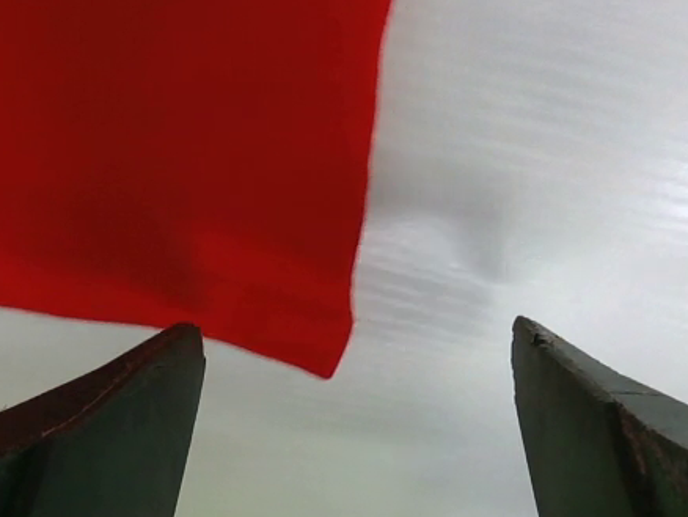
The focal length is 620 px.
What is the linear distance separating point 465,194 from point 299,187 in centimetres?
3.9

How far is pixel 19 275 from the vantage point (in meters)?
0.155

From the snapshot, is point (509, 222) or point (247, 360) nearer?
point (509, 222)

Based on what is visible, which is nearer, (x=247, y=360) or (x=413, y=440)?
(x=247, y=360)

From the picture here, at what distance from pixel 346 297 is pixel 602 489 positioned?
3.26 inches

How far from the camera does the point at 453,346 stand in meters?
0.173

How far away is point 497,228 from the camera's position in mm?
149

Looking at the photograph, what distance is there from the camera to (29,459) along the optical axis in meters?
0.072

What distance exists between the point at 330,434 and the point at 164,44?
0.422 ft

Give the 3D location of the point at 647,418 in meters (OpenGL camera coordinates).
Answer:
(0.043, -0.023, -0.085)

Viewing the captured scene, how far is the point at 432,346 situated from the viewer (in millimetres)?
173

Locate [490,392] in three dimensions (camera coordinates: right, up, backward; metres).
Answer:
(0.045, -0.041, -0.186)

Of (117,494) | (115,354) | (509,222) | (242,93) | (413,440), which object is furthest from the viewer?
(413,440)

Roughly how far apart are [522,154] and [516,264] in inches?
1.24

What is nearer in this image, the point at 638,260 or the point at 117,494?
the point at 117,494

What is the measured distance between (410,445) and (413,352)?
4.4 centimetres

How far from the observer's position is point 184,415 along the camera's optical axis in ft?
0.435

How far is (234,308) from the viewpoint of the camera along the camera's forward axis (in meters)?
0.162

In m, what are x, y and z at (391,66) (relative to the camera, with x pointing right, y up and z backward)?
(0.010, 0.039, -0.124)

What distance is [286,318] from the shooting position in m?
0.165

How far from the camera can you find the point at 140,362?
0.113 m

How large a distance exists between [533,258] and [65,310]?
0.122 metres

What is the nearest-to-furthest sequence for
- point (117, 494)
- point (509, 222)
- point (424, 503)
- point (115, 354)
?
point (117, 494)
point (509, 222)
point (115, 354)
point (424, 503)
